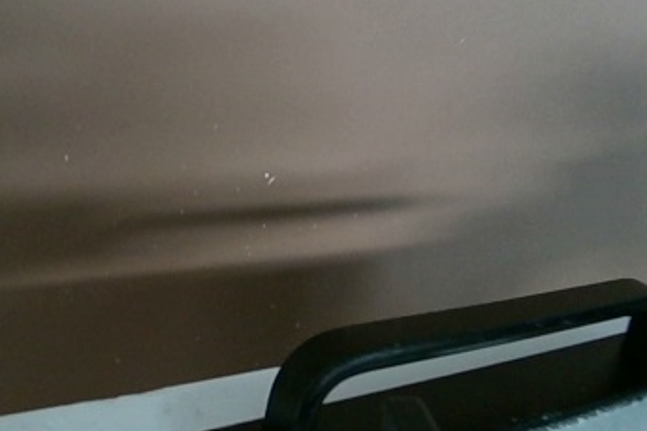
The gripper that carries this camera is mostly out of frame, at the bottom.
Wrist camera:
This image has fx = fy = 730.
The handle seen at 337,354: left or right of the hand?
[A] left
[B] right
[B]
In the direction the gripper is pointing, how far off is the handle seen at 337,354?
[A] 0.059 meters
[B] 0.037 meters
[B]
